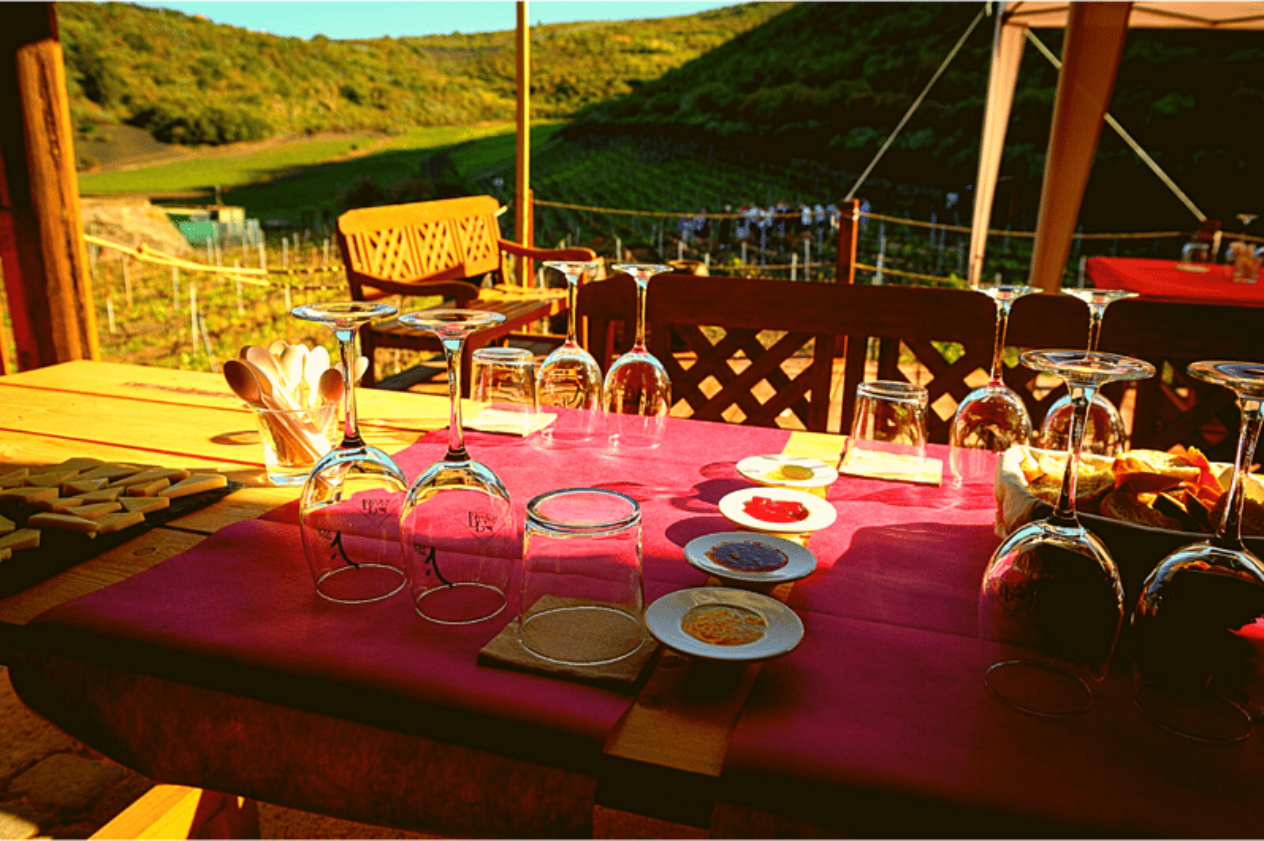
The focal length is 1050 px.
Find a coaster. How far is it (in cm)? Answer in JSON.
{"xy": [578, 673], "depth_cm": 59.0}
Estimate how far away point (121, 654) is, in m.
0.627
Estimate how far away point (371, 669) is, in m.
0.599
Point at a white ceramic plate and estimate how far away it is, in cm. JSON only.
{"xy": [735, 599], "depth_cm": 64.9}
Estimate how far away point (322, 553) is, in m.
0.720
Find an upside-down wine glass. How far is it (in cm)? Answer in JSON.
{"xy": [1055, 575], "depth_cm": 61.5}
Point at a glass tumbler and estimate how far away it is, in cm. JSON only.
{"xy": [582, 577], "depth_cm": 65.1}
